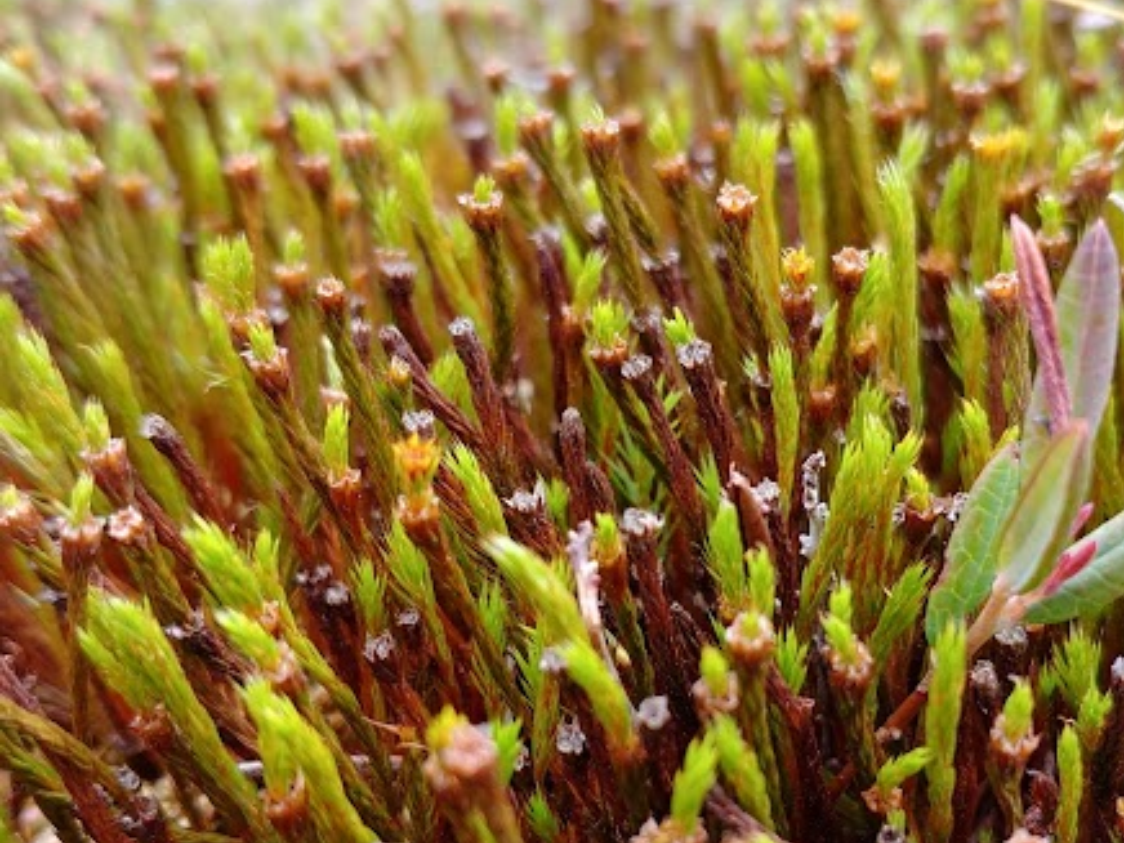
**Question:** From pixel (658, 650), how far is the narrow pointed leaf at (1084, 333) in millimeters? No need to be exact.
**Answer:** 35 mm

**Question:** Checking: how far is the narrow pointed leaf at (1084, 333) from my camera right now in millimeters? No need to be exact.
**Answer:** 120 mm

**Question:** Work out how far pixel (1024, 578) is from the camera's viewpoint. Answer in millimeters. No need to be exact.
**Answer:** 115 mm

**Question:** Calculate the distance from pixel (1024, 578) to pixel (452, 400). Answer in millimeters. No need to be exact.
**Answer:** 44 mm

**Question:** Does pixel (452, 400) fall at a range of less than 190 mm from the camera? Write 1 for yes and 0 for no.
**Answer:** 1

